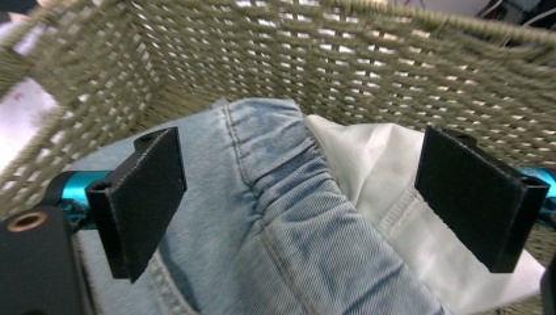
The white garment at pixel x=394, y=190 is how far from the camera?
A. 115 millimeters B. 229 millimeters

B. 229 millimeters

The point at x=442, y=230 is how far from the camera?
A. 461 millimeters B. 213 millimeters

B. 213 millimeters

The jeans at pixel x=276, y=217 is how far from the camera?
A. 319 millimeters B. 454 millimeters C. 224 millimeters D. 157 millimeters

C. 224 millimeters

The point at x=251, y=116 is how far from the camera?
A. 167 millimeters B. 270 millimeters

B. 270 millimeters

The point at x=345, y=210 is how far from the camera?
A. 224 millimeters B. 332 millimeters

A. 224 millimeters

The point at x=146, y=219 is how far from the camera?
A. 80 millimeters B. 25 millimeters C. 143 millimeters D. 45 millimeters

A. 80 millimeters

